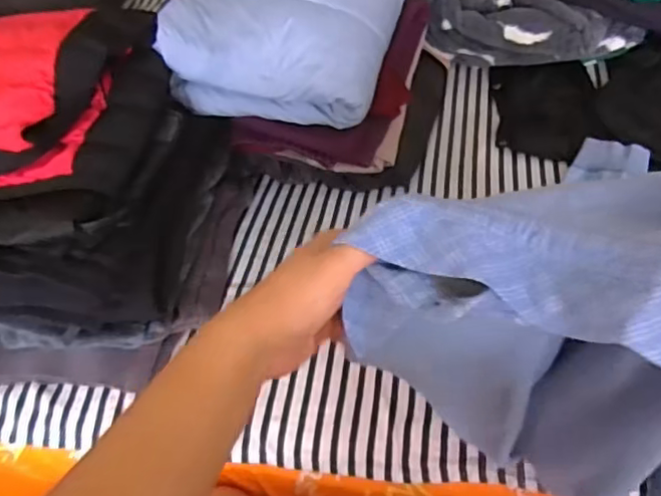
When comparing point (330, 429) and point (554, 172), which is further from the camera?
point (554, 172)

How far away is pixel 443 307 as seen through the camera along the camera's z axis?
0.367 metres

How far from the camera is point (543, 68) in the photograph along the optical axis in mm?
956

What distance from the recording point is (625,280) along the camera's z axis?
33.9 centimetres

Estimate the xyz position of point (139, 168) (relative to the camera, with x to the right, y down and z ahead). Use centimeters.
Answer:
(-20.6, -9.0, 67.4)

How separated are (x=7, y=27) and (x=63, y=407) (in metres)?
0.423

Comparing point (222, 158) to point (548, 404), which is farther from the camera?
point (222, 158)

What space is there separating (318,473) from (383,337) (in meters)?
0.345

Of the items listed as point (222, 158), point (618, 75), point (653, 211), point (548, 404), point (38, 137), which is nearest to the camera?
point (653, 211)

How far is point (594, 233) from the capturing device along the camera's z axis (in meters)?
0.361

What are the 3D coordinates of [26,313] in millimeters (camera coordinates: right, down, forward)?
(-322, 65, 694)

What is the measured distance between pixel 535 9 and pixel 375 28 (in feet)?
1.001

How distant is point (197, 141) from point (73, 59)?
166mm

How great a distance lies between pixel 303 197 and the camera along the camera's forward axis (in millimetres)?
904

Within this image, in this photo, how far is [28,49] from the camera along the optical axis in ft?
2.052

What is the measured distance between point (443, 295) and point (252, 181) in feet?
1.941

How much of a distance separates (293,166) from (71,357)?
14.54 inches

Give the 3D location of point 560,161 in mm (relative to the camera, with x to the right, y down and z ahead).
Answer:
(332, -126, 832)

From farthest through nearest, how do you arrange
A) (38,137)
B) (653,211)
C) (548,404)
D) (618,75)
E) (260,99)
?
(618,75), (260,99), (38,137), (548,404), (653,211)

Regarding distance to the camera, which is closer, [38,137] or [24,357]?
[38,137]

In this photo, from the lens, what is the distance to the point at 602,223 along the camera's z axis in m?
0.361

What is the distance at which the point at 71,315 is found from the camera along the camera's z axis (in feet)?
2.196

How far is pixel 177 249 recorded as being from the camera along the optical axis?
2.373 ft
